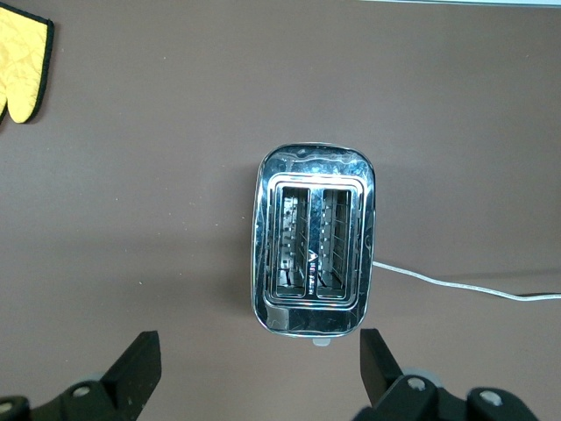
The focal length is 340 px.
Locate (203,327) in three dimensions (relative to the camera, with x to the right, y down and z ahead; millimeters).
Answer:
(-144, 211, 617)

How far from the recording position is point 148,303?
0.61 m

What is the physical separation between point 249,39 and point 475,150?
453 millimetres

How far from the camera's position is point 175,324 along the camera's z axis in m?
0.62

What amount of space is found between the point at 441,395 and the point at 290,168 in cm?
34.1

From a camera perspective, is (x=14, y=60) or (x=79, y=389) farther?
(x=14, y=60)

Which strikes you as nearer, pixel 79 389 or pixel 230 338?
pixel 79 389

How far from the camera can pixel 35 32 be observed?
0.57m

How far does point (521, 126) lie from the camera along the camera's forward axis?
0.61 metres

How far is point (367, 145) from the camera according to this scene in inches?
23.98

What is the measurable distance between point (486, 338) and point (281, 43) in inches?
25.94

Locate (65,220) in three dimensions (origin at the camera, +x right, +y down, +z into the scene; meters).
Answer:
(-0.387, 0.015, 0.598)

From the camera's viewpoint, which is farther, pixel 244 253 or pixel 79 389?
pixel 244 253

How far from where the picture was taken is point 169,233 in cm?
60.7

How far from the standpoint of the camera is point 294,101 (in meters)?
0.60

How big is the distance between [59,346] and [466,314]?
751 millimetres

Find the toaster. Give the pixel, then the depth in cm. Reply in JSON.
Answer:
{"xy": [314, 242], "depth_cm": 43.3}

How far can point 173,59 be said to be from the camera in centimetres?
59.5
